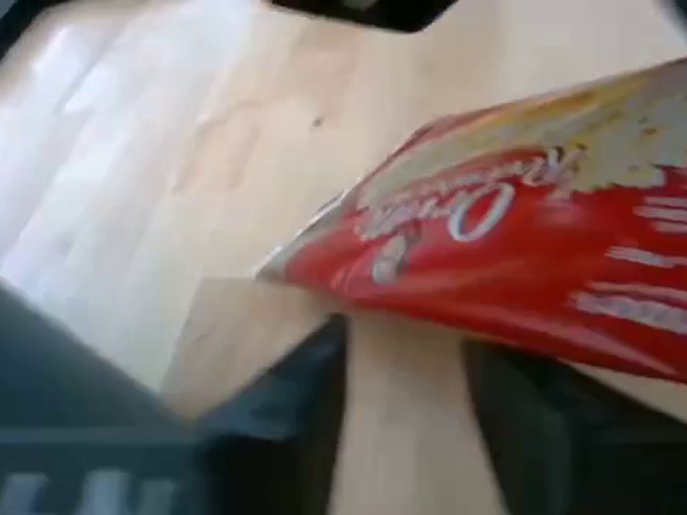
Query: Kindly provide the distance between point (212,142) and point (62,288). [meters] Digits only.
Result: 0.109
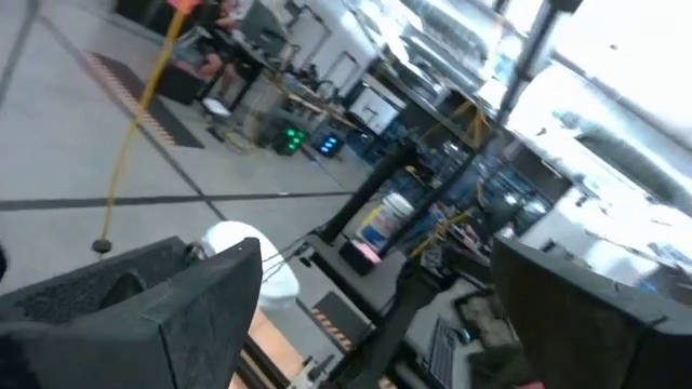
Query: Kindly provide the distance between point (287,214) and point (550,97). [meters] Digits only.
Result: 3.191
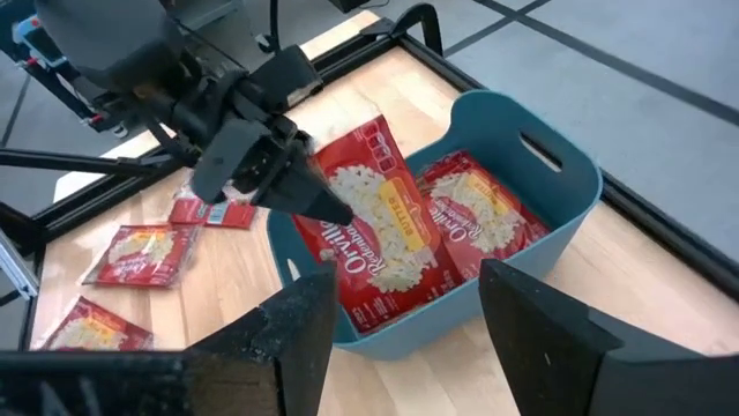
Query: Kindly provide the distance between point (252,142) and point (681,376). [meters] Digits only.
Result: 0.217
